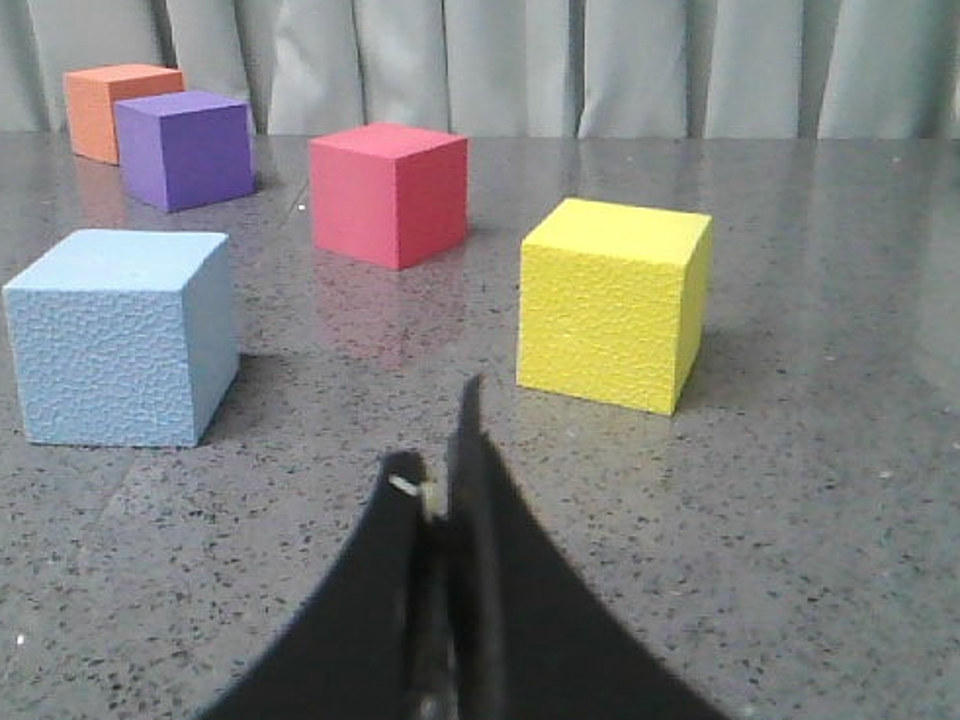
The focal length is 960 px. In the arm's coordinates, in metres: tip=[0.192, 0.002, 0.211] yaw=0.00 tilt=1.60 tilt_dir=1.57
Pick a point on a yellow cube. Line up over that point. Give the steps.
Yellow cube: at (612, 304)
Going straight down, the gripper lands: below the image
Gap right in the image ~ 0.059 m
Gap up in the image ~ 0.223 m
Image right, in the arm's axes = (cos(yaw), sin(yaw)) = (cos(0.00), sin(0.00)) = (1.000, 0.000)
Image up, in the arm's axes = (-sin(yaw), cos(yaw)) = (0.000, 1.000)
Move = gap right * image right + gap up * image up = 0.059 * (1.000, 0.000) + 0.223 * (0.000, 1.000) = (0.059, 0.223) m
Target = tip + move = (0.192, 0.002) + (0.059, 0.223) = (0.251, 0.225) m
Distance to move = sqrt(0.059**2 + 0.223**2) = 0.231 m
Already lined up (within 0.02 m)? 0.231 >= 0.02, so no
